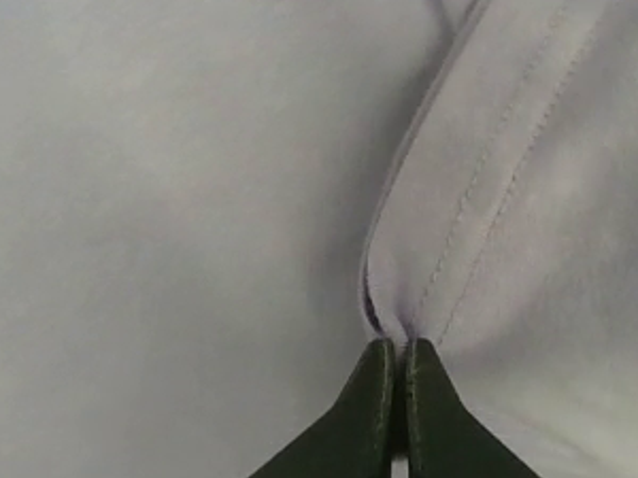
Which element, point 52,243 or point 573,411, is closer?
point 573,411

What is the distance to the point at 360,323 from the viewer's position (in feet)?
0.600

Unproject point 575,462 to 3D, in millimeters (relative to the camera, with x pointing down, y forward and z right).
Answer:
(47, 171, 54)

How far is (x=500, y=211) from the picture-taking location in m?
0.165

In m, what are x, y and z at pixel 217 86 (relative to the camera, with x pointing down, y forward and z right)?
(-0.032, 0.181, -0.021)

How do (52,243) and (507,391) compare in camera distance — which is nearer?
(507,391)

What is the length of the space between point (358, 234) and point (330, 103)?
29 millimetres

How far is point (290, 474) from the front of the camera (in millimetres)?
87

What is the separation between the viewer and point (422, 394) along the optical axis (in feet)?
0.370

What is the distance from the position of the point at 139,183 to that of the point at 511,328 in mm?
86

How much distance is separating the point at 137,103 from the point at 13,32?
0.031m

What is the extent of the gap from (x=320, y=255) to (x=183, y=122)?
1.61 inches

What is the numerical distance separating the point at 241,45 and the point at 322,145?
0.027 meters

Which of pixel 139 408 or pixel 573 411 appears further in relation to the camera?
pixel 139 408

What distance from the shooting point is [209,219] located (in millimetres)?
185

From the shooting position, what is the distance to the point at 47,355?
19.7cm

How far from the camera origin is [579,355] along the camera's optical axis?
0.545 ft

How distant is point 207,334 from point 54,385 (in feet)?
0.126

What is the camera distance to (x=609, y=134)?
6.28 inches

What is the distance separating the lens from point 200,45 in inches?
7.11

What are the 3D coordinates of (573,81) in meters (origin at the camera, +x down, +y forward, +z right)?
(-0.031, 0.161, 0.050)
